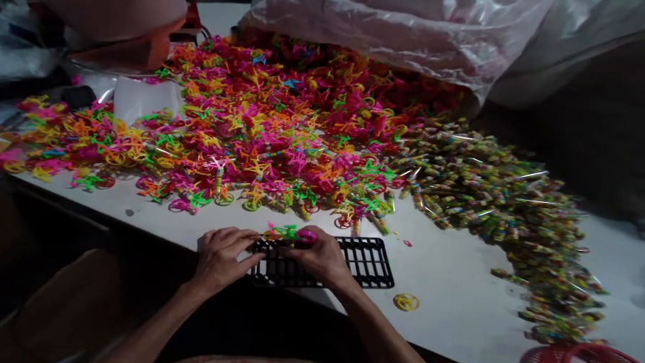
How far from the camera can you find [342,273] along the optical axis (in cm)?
28.7

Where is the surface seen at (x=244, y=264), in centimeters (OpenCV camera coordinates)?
(-11.0, 15.9, 29.9)

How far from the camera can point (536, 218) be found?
497 mm

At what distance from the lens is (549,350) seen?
1.312 feet

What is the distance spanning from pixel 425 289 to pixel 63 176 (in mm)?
668

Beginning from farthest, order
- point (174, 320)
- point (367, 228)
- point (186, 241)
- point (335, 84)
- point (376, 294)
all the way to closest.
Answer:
1. point (335, 84)
2. point (367, 228)
3. point (376, 294)
4. point (186, 241)
5. point (174, 320)

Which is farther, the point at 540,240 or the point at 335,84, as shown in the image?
the point at 335,84

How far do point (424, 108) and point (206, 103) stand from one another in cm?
49.0

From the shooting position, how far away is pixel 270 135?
441mm

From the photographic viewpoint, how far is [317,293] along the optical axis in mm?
339

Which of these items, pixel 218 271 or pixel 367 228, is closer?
pixel 218 271

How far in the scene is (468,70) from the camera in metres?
0.53

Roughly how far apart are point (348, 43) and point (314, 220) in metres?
0.49

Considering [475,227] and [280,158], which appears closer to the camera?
[280,158]

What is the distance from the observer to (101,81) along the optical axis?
44.8 centimetres

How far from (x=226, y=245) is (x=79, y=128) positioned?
1.342 ft

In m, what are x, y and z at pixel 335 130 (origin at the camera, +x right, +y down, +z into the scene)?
(0.019, -0.144, 0.546)

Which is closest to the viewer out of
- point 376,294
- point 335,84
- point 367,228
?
point 376,294

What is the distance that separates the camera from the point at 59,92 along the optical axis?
1.274ft

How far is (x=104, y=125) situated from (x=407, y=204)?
2.030 feet

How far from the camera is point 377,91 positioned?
24.48 inches

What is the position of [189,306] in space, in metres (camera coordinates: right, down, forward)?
(-0.164, 0.210, 0.238)

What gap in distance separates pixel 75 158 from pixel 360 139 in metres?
0.57
